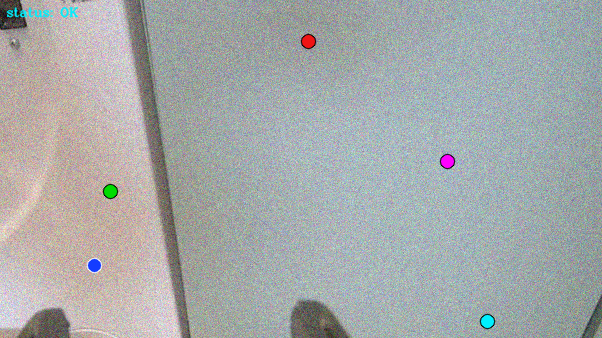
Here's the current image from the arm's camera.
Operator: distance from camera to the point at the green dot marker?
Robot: Approximately 18.3 in.
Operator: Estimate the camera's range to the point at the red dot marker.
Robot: Approximately 16.5 in.
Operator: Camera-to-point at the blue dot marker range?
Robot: Approximately 19.9 in.
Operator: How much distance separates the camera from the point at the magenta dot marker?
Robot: Approximately 18.8 in.
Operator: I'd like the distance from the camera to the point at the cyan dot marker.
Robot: Approximately 22.7 in.
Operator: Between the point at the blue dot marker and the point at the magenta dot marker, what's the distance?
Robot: Approximately 13.1 in.
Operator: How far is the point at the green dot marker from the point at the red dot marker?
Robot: Approximately 8.1 in.
